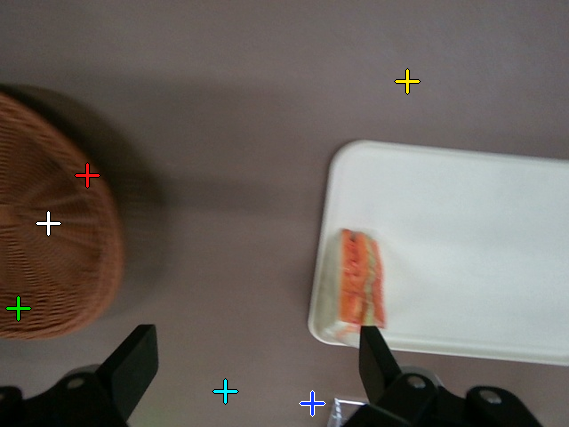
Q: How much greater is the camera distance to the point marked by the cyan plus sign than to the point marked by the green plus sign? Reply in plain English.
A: That's about 3.4 inches.
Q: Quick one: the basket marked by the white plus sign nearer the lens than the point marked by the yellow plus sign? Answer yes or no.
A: No
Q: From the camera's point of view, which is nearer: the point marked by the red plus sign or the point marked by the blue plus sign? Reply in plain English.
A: The point marked by the red plus sign is in front.
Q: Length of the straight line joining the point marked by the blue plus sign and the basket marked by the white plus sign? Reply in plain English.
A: It comes to 16.9 inches.
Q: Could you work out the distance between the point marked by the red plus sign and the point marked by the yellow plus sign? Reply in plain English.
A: ~12.5 inches
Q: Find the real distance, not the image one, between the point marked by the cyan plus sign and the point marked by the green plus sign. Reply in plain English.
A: 11.5 inches
